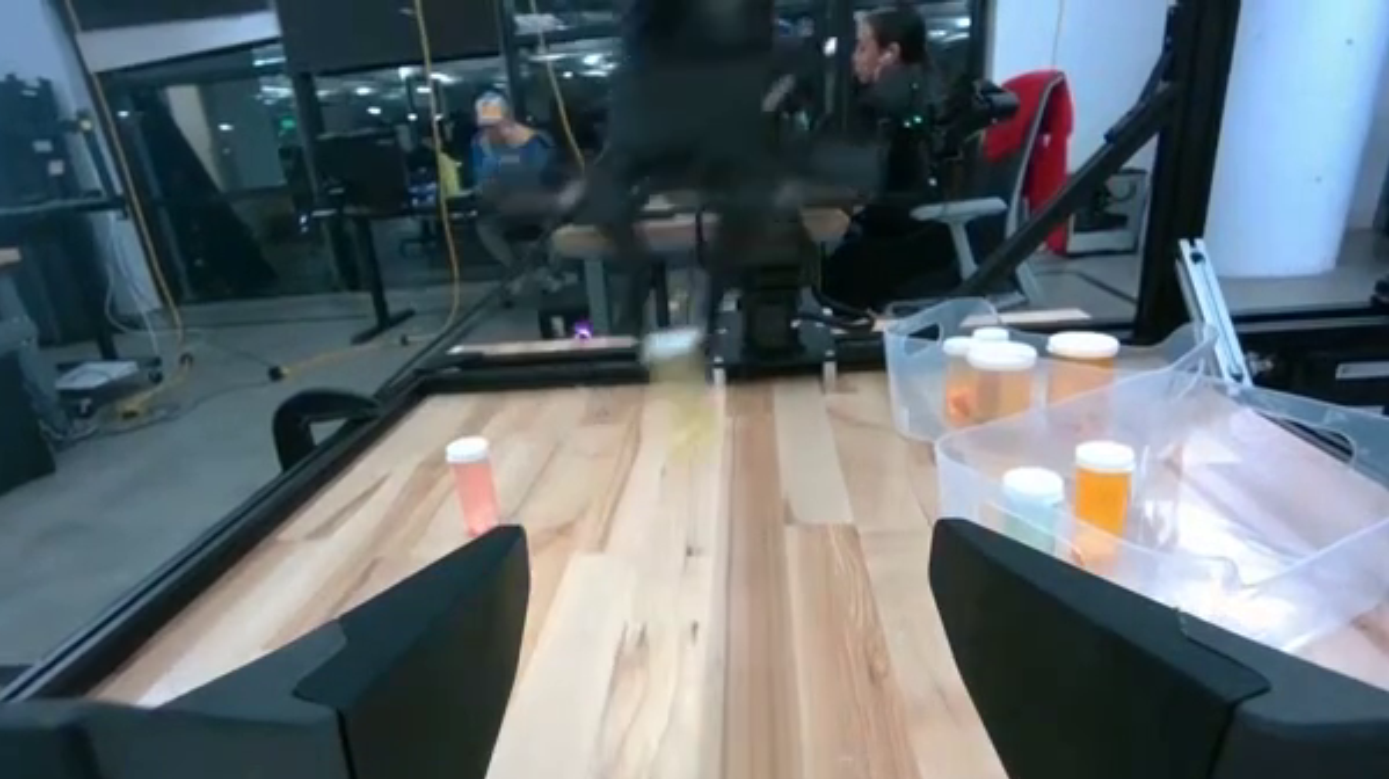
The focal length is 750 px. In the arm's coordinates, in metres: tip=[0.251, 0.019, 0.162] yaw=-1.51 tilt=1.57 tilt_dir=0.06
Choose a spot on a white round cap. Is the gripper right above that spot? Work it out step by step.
White round cap: pixel (467, 450)
Spot straight below the gripper: below the picture
Gap right in the picture ≈ -0.145 m
Gap up in the picture ≈ 0.351 m
Picture right, in the arm's axes = (cos(yaw), sin(yaw)) = (cos(-1.51), sin(-1.51)) = (0.061, -0.998)
Picture up, in the arm's axes = (-sin(yaw), cos(yaw)) = (0.998, 0.061)
Move = gap right × picture right + gap up × picture up = -0.145 × (0.061, -0.998) + 0.351 × (0.998, 0.061) = (0.341, 0.166) m
Target = tip + move = (0.251, 0.019) + (0.341, 0.166) = (0.592, 0.185) m
Distance to move = √(0.341² + 0.166²) = 0.379 m
Lined up (within 0.02 m)? 0.379 ≥ 0.02, so no
